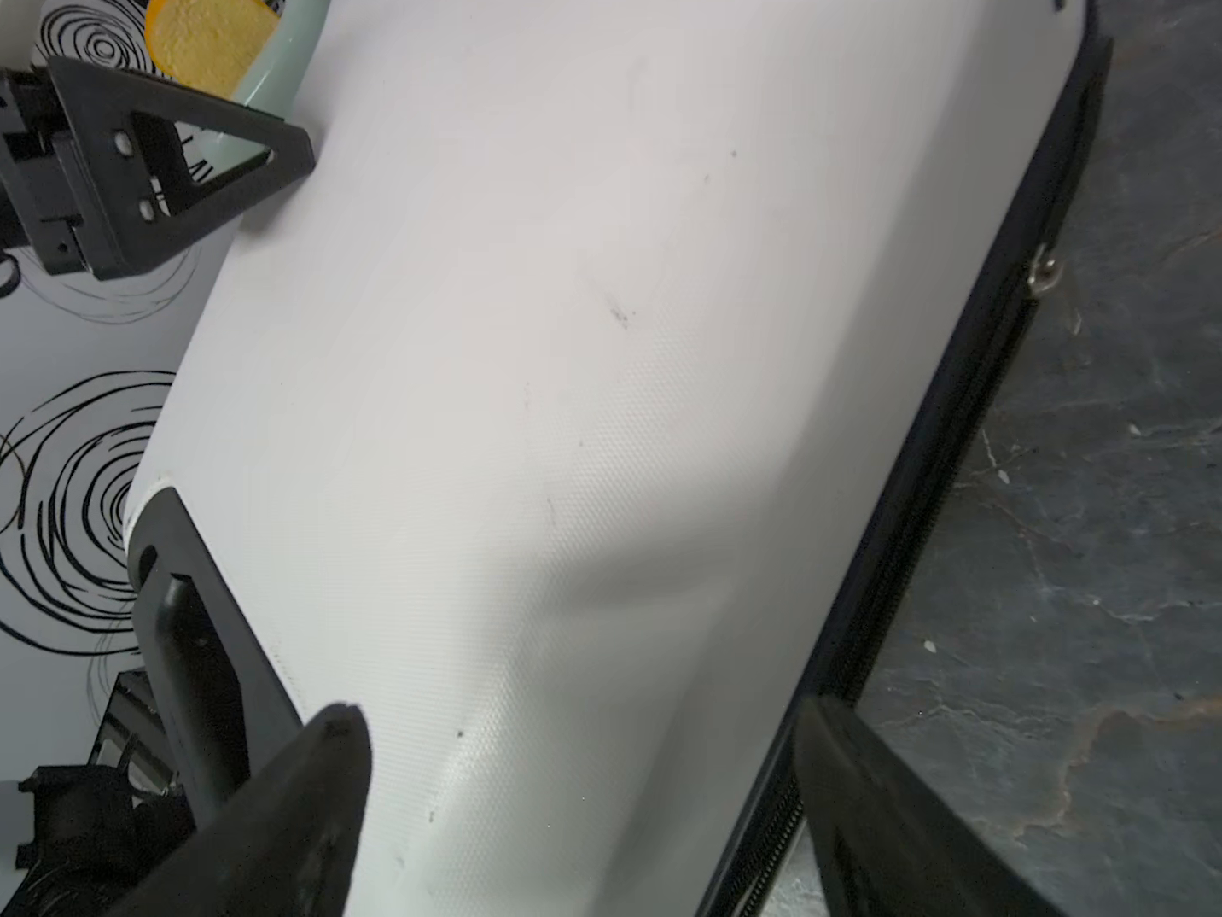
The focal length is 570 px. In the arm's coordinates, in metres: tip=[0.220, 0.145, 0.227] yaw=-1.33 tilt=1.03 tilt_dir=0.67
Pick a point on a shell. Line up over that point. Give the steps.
Shell: at (621, 290)
Going straight down, the gripper lands at: (608, 727)
Error right in the picture ≈ 0.007 m
Error up in the picture ≈ 0.081 m
Picture right, in the arm's axes = (cos(yaw), sin(yaw)) = (cos(-1.33), sin(-1.33)) = (0.238, -0.971)
Picture up, in the arm's axes = (-sin(yaw), cos(yaw)) = (0.971, 0.238)
Move = error right * picture right + error up * picture up = 0.007 * (0.238, -0.971) + 0.081 * (0.971, 0.238) = (0.080, 0.012) m
New position = tip + move = (0.220, 0.145) + (0.080, 0.012) = (0.300, 0.157) m
Distance to move = sqrt(0.080^2 + 0.012^2) = 0.081 m
Lined up before the move (within 0.02 m)? 0.081 >= 0.02, so no
